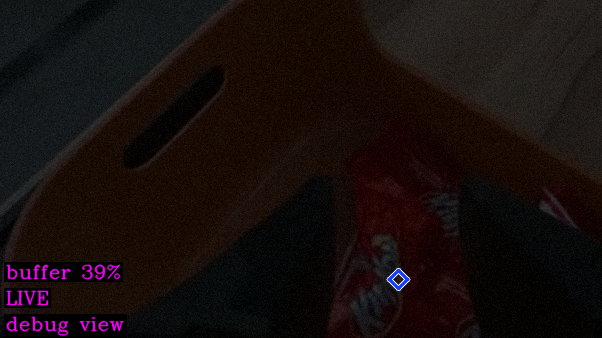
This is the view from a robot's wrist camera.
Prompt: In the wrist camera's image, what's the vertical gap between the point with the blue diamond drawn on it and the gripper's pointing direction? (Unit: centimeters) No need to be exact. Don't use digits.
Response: Down: six centimetres

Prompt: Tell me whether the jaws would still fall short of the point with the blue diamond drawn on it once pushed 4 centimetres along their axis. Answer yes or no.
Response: Yes

